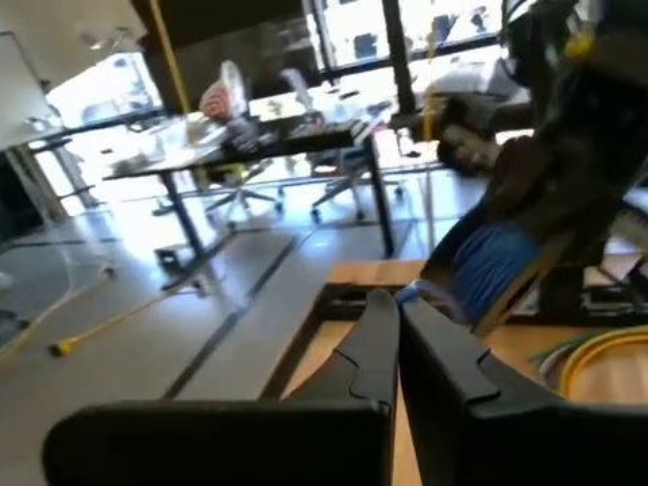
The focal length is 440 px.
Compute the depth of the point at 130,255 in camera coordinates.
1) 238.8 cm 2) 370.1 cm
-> 2)
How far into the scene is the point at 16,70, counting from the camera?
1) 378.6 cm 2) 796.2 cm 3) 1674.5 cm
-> 1)
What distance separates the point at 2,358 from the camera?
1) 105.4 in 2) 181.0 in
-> 1)
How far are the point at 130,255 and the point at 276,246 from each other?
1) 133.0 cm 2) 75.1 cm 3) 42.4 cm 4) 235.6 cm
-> 1)
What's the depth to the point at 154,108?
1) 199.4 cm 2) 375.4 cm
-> 2)
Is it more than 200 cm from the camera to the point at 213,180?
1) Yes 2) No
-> 1)
